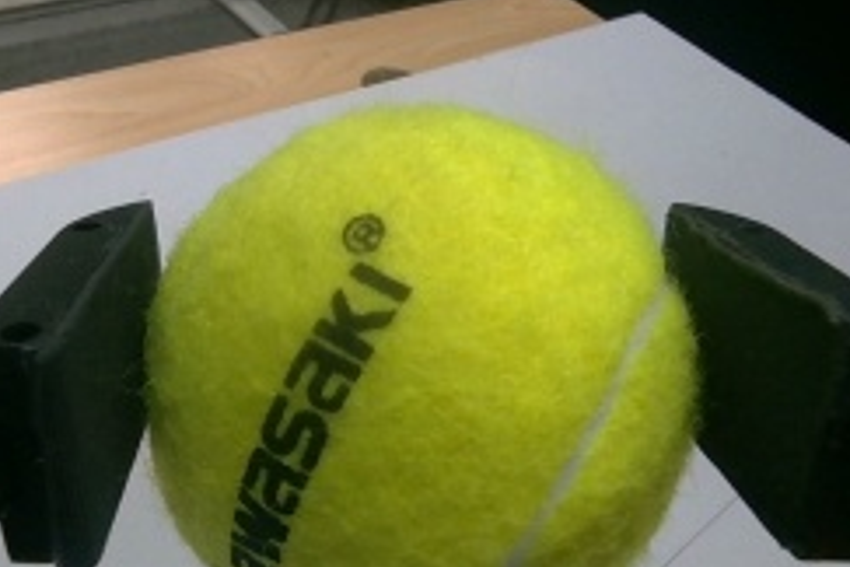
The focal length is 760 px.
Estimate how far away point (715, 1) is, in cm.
107.2
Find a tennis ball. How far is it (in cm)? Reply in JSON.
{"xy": [418, 355], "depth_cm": 6.1}
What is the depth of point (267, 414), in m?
0.06
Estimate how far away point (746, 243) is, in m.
0.09
